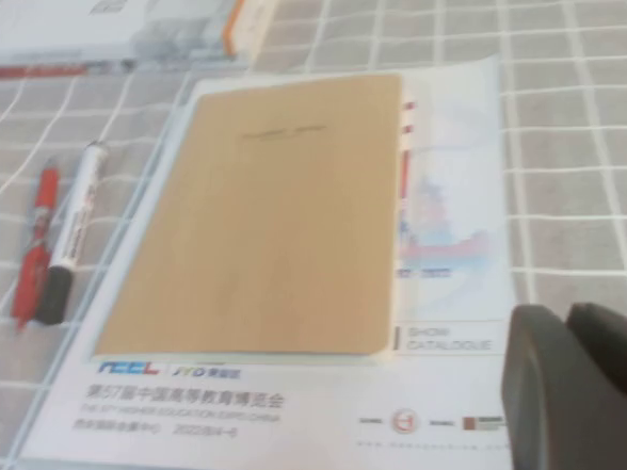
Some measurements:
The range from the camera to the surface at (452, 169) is 36.8 cm.
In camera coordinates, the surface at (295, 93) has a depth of 42.6 cm.
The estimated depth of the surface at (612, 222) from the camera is 34.7 cm.
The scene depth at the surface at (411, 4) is 53.9 cm.
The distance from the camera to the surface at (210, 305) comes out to 31.3 cm.
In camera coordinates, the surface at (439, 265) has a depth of 31.9 cm.
